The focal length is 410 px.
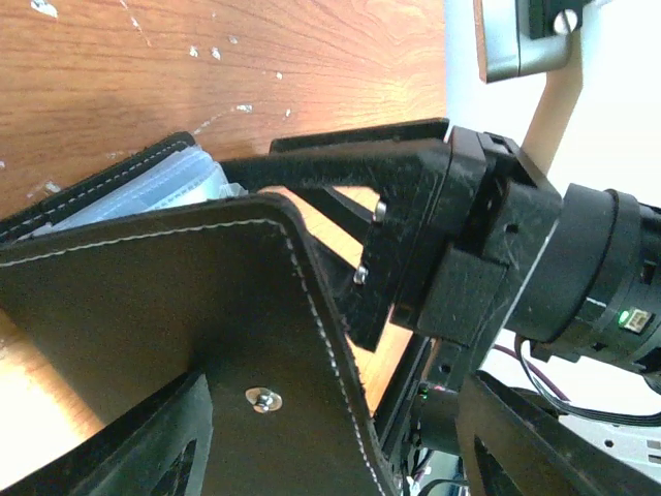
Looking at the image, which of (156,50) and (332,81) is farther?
(332,81)

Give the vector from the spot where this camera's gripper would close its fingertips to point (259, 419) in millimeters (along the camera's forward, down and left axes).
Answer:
(3, 7, 18)

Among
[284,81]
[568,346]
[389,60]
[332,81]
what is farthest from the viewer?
[389,60]

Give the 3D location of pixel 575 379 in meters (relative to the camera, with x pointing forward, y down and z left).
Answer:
(0.612, 0.199, -0.380)

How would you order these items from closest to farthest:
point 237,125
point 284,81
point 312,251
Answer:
point 312,251 < point 237,125 < point 284,81

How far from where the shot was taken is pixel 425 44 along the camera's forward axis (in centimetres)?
44.5

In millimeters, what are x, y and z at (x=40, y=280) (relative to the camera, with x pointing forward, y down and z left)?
(88, 7, 63)

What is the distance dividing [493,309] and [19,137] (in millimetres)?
126

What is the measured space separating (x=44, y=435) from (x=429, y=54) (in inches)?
19.43

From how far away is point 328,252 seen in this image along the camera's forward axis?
0.473 ft

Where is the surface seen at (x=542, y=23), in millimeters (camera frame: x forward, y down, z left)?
(104, -59, -56)

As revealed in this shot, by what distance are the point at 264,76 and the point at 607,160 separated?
0.552 m

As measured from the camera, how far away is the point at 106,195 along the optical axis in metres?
0.111

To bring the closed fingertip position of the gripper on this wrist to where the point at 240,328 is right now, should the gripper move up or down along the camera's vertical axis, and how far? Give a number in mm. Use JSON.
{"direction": "up", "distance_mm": 18}

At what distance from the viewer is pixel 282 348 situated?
0.279 feet

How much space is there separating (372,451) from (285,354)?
35mm

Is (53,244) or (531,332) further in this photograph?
(531,332)

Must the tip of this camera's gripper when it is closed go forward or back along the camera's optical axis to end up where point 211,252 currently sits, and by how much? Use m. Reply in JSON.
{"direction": "back", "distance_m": 0.020}

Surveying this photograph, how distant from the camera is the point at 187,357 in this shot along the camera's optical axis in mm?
92

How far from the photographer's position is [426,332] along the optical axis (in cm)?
11.3

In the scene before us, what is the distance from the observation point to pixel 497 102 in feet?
1.887

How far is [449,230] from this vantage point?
106 millimetres

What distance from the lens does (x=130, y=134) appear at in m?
0.126

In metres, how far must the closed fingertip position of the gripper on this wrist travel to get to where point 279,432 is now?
0.017

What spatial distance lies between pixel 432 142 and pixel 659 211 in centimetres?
8.1

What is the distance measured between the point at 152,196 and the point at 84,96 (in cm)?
3.5

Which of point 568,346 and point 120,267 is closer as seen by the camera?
point 120,267
